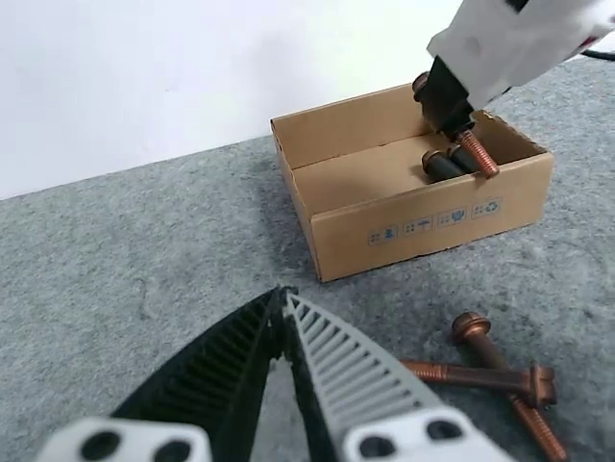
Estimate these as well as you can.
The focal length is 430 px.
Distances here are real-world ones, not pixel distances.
The distance from the point at (372,141) to the point at (564,400) is 10.0 inches.
Depth-wise, of the point at (435,121) and the point at (263,101), the nearer is the point at (435,121).
From the viewpoint of this photo, the point at (519,128) is 14.9 inches away.
The distance from the point at (205,428) to the point at (263,101) is 15.5 inches.
Judging by eye, the point at (173,156) is 17.8 inches from the camera.
Out of the point at (372,141) and the point at (205,428), the one further from the camera is the point at (372,141).
The point at (564,400) is at a depth of 7.7 inches.
The straight-line distance between the point at (519,128) and the point at (435,121) is 7.3 inches.
